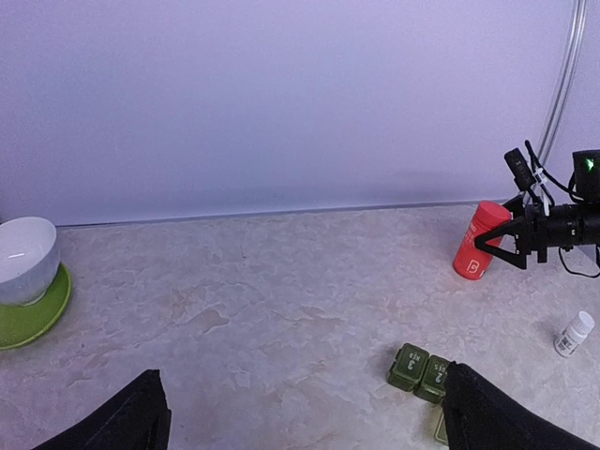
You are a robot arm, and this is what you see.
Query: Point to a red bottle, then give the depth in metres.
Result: 473,253, 0.416 meters
